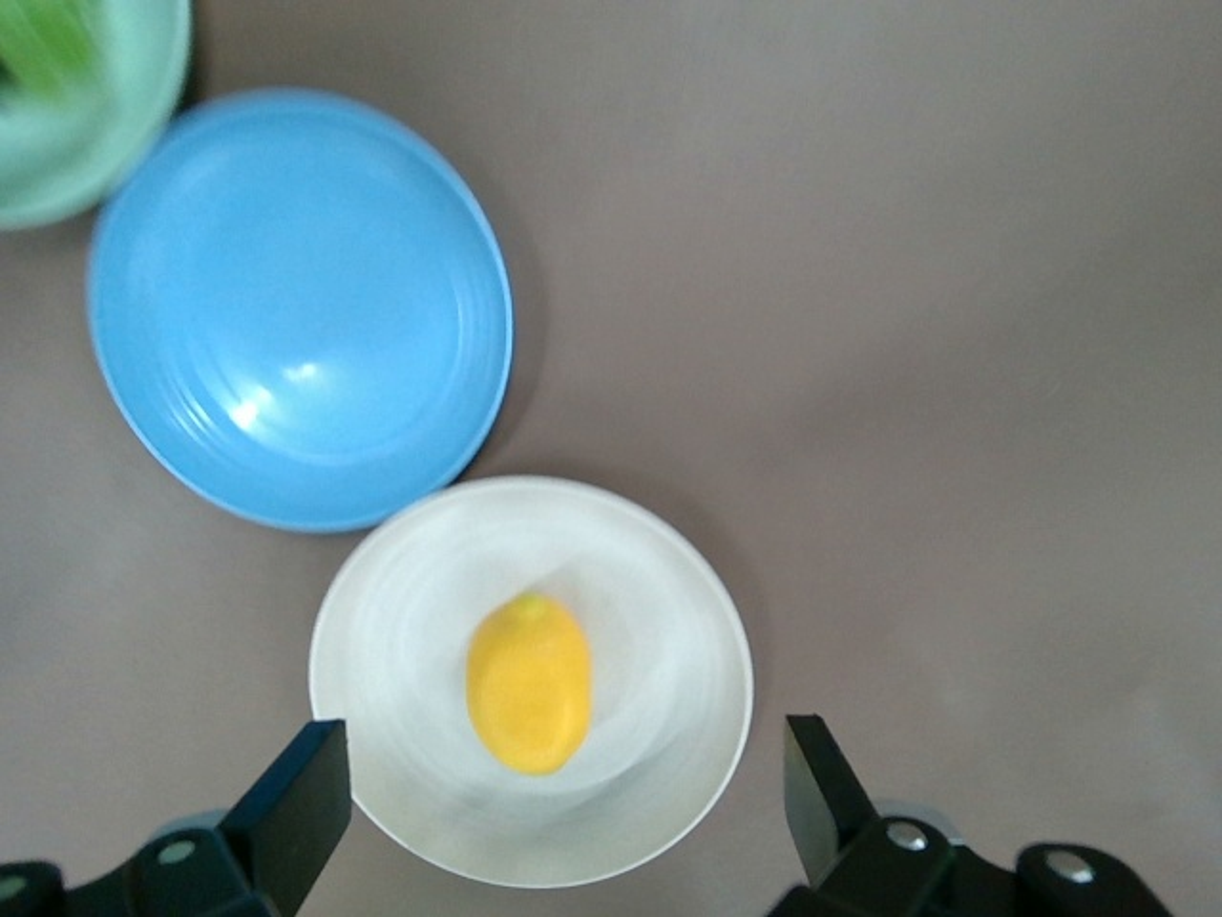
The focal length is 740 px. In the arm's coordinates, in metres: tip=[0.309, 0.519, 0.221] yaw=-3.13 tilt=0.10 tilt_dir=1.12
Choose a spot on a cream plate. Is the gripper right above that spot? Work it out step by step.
Cream plate: pixel (671, 595)
Spot straight below the gripper: (606, 505)
Gap right in the picture ≈ 0.031 m
Gap up in the picture ≈ -0.047 m
Picture right, in the arm's axes = (cos(yaw), sin(yaw)) = (cos(-3.13), sin(-3.13)) = (-1.000, -0.012)
Picture up, in the arm's axes = (-sin(yaw), cos(yaw)) = (0.012, -1.000)
Move = gap right × picture right + gap up × picture up = 0.031 × (-1.000, -0.012) + (-0.047) × (0.012, -1.000) = (-0.032, 0.047) m
Goal = tip + move = (0.309, 0.519) + (-0.032, 0.047) = (0.277, 0.566) m
Distance to move = √((-0.032)² + 0.047²) = 0.057 m
Lined up (within 0.02 m)? 0.057 ≥ 0.02, so no
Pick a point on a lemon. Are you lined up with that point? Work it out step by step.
Lemon: pixel (531, 682)
Spot straight below the gripper: (606, 505)
Gap right in the picture ≈ -0.033 m
Gap up in the picture ≈ -0.076 m
Picture right, in the arm's axes = (cos(yaw), sin(yaw)) = (cos(-3.13), sin(-3.13)) = (-1.000, -0.012)
Picture up, in the arm's axes = (-sin(yaw), cos(yaw)) = (0.012, -1.000)
Move = gap right × picture right + gap up × picture up = -0.033 × (-1.000, -0.012) + (-0.076) × (0.012, -1.000) = (0.032, 0.076) m
Goal = tip + move = (0.309, 0.519) + (0.032, 0.076) = (0.341, 0.595) m
Distance to move = √(0.032² + 0.076²) = 0.082 m
Lined up (within 0.02 m)? 0.082 ≥ 0.02, so no
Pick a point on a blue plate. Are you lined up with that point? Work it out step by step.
Blue plate: pixel (287, 306)
Spot straight below the gripper: (606, 505)
Gap right in the picture ≈ -0.152 m
Gap up in the picture ≈ 0.095 m
Picture right, in the arm's axes = (cos(yaw), sin(yaw)) = (cos(-3.13), sin(-3.13)) = (-1.000, -0.012)
Picture up, in the arm's axes = (-sin(yaw), cos(yaw)) = (0.012, -1.000)
Move = gap right × picture right + gap up × picture up = -0.152 × (-1.000, -0.012) + 0.095 × (0.012, -1.000) = (0.153, -0.093) m
Goal = tip + move = (0.309, 0.519) + (0.153, -0.093) = (0.462, 0.426) m
Distance to move = √(0.153² + (-0.093)²) = 0.179 m
Lined up (within 0.02 m)? 0.179 ≥ 0.02, so no
